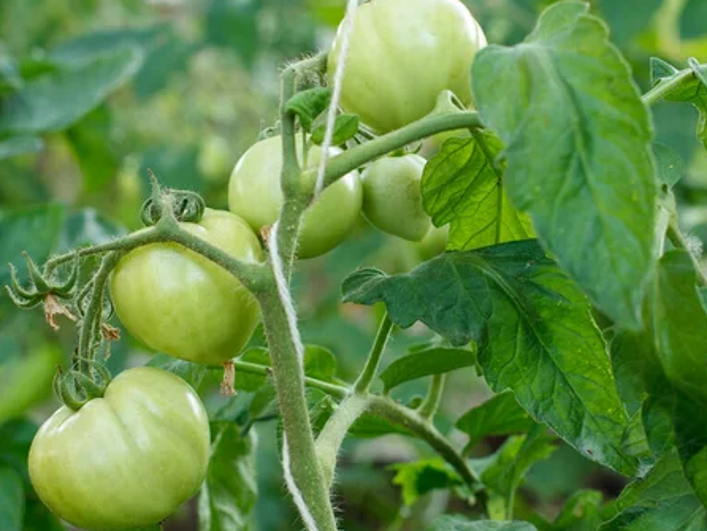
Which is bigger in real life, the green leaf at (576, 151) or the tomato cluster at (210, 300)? The tomato cluster
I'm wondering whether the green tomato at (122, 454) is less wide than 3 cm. No
